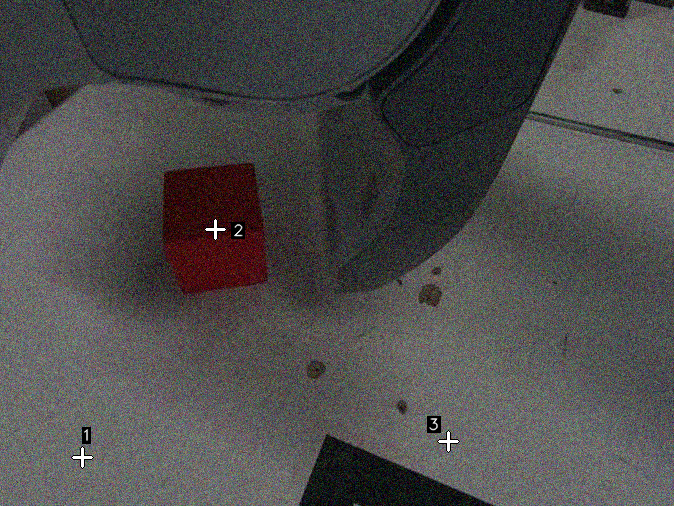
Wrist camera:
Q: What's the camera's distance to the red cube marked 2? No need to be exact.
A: 17 cm
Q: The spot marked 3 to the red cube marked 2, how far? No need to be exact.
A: 12 cm
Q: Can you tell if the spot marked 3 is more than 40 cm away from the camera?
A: No
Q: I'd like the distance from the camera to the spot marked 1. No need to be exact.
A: 16 cm
